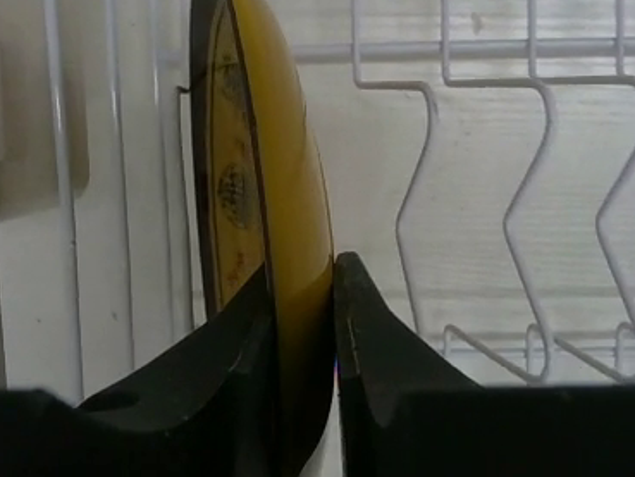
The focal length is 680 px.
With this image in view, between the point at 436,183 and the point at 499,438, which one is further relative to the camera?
the point at 436,183

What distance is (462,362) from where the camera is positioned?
10.73 inches

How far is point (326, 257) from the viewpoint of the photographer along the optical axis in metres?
0.129

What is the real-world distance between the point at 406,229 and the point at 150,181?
0.102m

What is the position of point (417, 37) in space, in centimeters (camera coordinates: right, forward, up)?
(3.8, 25.0, 7.6)

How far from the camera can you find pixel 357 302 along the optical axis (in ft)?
0.366

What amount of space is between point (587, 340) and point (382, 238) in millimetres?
90

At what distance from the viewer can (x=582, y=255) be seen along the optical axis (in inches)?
10.25

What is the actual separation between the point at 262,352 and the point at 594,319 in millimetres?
203

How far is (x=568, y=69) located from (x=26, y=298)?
233 mm

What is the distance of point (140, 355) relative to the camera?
0.284 m

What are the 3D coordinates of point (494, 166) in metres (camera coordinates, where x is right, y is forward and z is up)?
(0.068, 0.257, 0.028)

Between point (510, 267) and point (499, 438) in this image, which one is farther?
point (510, 267)

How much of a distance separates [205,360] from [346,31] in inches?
7.43

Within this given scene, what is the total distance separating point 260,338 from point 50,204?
0.116 meters

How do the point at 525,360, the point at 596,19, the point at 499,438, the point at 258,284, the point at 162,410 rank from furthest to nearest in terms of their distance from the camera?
the point at 525,360, the point at 596,19, the point at 258,284, the point at 162,410, the point at 499,438

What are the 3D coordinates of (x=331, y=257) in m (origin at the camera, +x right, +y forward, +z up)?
(0.003, 0.133, -0.003)

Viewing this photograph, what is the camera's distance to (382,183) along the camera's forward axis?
26.2 centimetres

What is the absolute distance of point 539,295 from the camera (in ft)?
0.869

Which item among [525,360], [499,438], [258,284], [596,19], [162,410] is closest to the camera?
[499,438]

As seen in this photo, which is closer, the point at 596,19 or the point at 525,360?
the point at 596,19

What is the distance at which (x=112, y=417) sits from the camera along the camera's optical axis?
0.069 m

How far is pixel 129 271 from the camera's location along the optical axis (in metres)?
0.278
